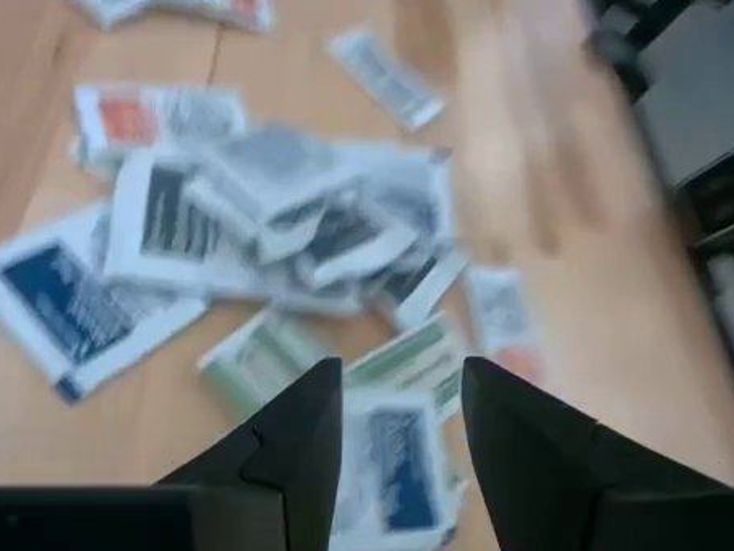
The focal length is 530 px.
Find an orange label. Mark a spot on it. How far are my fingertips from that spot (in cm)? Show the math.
Where the fingertips would meet: pixel (406, 385), depth ≈ 11.0 cm
Orange label: pixel (130, 119), depth ≈ 18.8 cm
Ahead = object depth − fingertip depth = 18.8 − 11.0 = 7.8 cm
Right of the fingertips ≈ -9.2 cm
Down from the fingertips ≈ -8.2 cm
Total distance = √(ahead² + right² + down²) = √(7.8² + (-9.2)² + (-8.2)²) = 14.6 cm
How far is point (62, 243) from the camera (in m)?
0.16
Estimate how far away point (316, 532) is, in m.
0.08
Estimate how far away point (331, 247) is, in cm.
17.9
